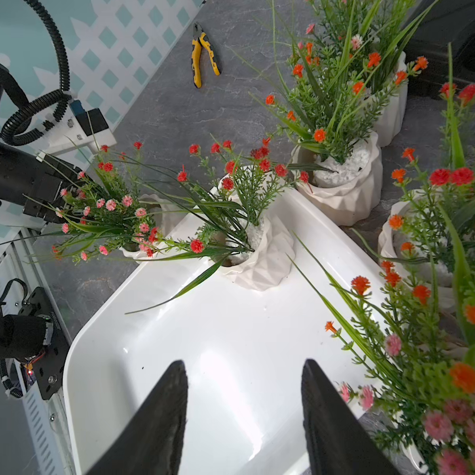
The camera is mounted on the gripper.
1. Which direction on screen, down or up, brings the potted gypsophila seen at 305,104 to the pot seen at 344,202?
down
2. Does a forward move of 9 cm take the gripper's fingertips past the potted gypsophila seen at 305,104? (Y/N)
N
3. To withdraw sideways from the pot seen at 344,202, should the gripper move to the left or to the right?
left
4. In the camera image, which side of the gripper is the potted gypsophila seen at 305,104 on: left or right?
right
